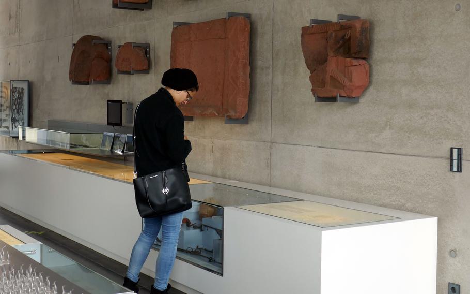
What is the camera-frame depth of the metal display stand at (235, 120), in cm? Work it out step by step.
Edges: (224, 120), (248, 118)
Actual size across the view ≈ 21.9 cm
Size in the image = √((248 - 224)² + (120 - 118)²) = 24 px
Focal length ≈ 590 px
Distance = focal length · actual size / size in the image = 590 · 21.9 / 24 = 538.4 cm
